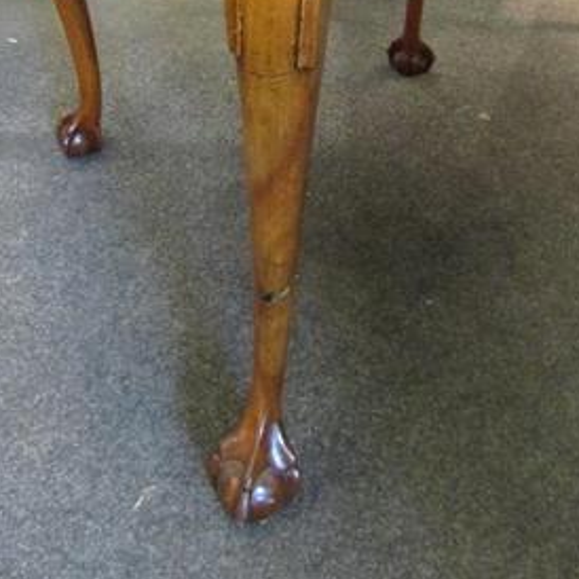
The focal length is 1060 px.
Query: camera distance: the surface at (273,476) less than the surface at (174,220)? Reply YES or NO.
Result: YES
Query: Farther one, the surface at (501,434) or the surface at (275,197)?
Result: surface at (501,434)
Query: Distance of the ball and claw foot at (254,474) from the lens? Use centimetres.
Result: 90.4
